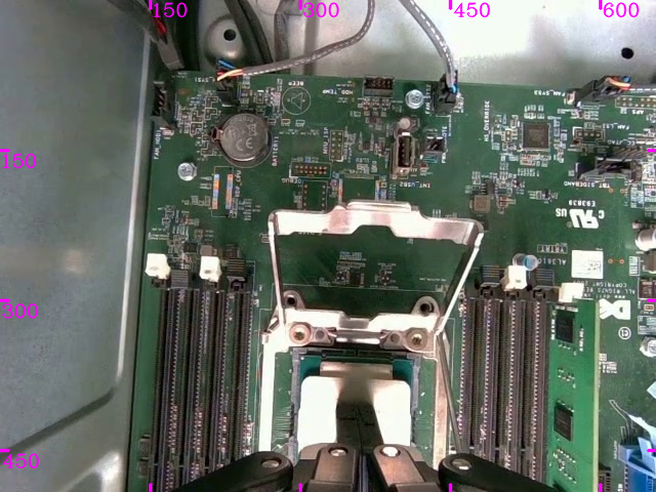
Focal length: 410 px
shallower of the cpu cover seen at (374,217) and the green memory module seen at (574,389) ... The cpu cover
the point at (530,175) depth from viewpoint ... 0.170 metres
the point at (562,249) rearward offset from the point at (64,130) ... 0.047 metres
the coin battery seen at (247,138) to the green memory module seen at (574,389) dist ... 0.156 metres
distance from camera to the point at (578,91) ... 0.170 metres
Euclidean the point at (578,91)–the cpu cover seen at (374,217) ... 0.123 metres
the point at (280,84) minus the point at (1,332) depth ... 0.072 metres
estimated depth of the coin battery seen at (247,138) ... 0.165 metres
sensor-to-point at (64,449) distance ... 0.127 metres
